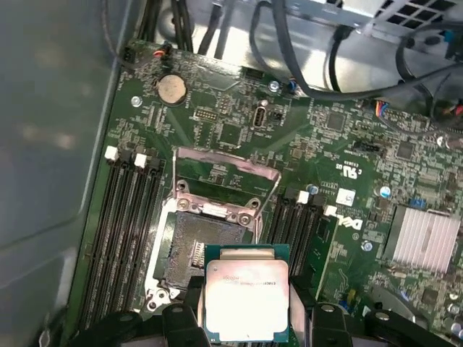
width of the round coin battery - 0.021 m
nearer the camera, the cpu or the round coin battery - The cpu
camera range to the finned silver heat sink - 0.214 m
